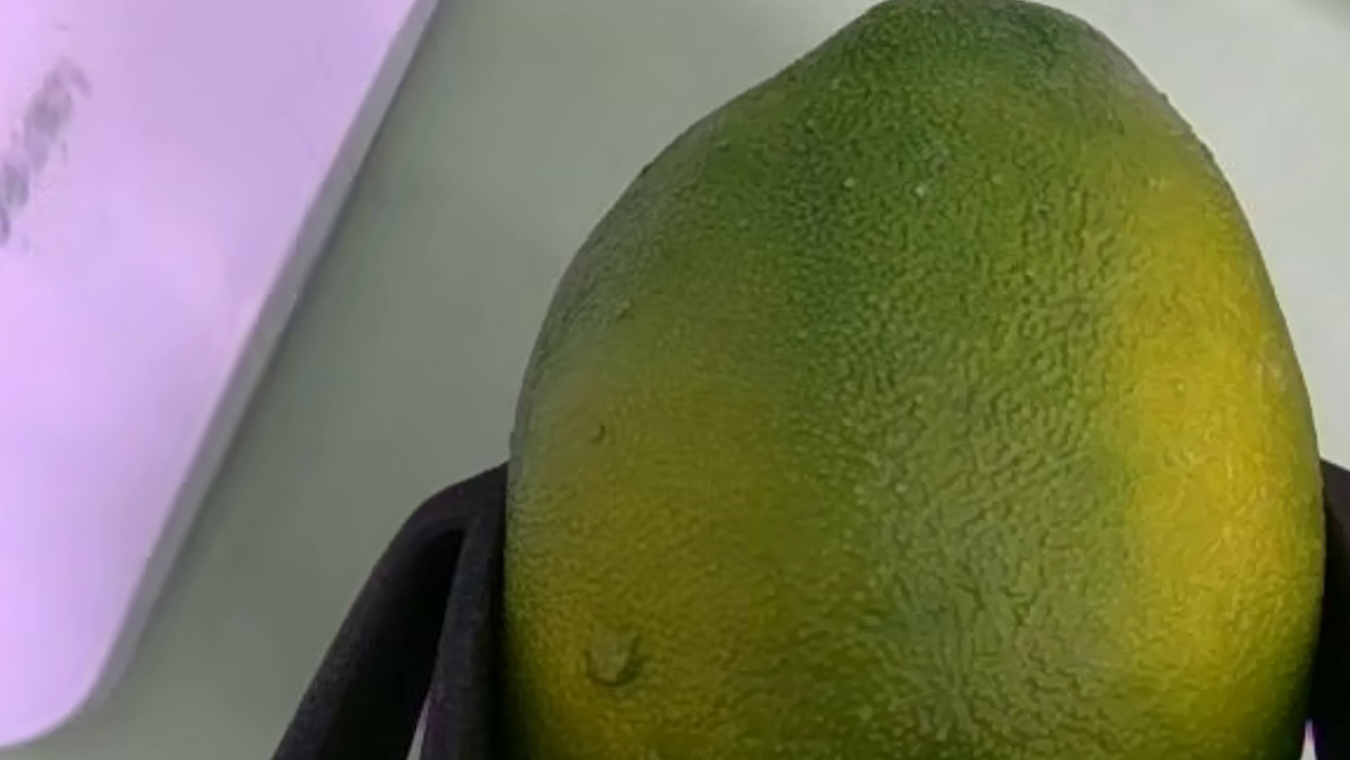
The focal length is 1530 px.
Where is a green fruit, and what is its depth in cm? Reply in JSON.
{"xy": [920, 478], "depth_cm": 9.4}
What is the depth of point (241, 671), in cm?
20.3
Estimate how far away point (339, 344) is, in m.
0.21
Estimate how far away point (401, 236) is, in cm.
21.1
